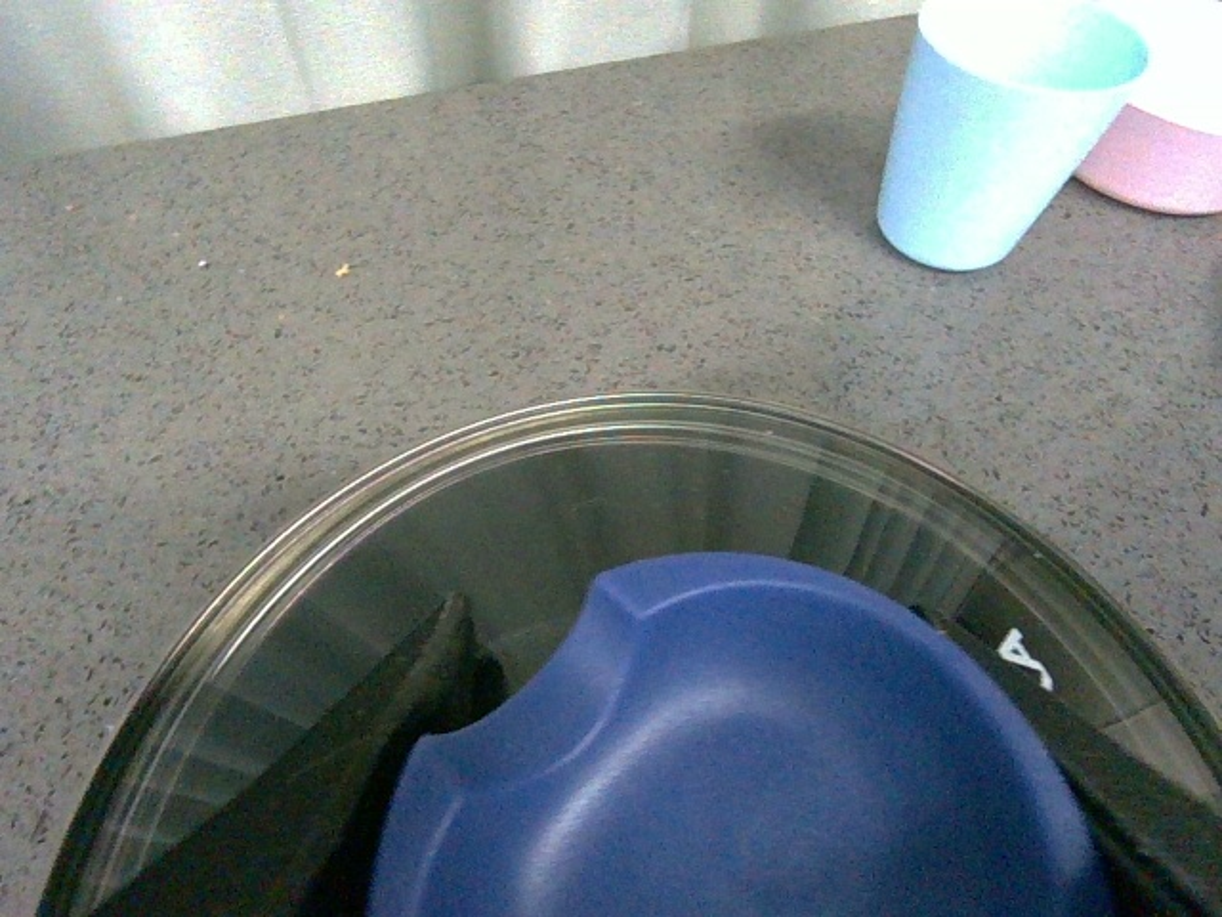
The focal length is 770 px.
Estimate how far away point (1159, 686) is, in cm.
11.4
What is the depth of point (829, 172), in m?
0.342
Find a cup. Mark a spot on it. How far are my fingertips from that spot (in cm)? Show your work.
Where the fingertips would meet: pixel (676, 630), depth ~ 10.2 cm
Cup: pixel (978, 144), depth ~ 25.6 cm
Ahead = object depth - fingertip depth = 25.6 - 10.2 = 15.4 cm
Right of the fingertips ~ 11.6 cm
Down from the fingertips ~ -13.2 cm
Distance = sqrt(ahead**2 + right**2 + down**2) = sqrt(15.4**2 + 11.6**2 + (-13.2)**2) = 23.4 cm
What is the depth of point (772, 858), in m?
0.067
